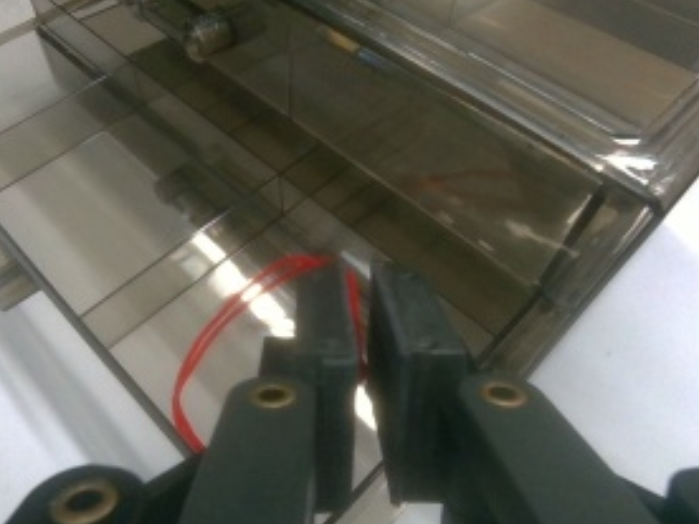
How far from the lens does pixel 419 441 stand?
7.7 cm

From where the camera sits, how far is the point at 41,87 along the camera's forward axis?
23.6 centimetres

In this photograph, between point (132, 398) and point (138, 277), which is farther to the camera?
point (138, 277)

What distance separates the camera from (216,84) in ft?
0.521

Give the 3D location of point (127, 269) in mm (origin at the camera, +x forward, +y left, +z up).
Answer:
(195, 81, -3)

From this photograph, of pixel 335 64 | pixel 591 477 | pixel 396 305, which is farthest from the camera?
pixel 335 64

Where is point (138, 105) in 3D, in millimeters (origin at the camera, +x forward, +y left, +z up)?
(206, 81, 60)

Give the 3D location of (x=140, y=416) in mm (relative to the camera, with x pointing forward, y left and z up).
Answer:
(163, 64, -47)

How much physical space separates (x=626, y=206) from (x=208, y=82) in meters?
0.120

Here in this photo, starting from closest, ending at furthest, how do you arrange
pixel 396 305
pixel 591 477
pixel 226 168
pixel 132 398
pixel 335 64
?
1. pixel 591 477
2. pixel 396 305
3. pixel 335 64
4. pixel 132 398
5. pixel 226 168

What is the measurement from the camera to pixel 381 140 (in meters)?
0.119

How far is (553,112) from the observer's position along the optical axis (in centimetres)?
9.5

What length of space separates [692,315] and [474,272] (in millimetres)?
127

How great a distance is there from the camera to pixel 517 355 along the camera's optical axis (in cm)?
11.2

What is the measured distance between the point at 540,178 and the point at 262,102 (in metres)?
0.079

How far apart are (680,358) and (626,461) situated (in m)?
0.046

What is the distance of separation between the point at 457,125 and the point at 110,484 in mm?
81

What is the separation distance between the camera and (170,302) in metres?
0.188

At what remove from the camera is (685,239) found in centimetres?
22.7

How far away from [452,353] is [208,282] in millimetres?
135

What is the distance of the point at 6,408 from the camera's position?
6.29 inches

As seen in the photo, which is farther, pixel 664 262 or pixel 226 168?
pixel 664 262
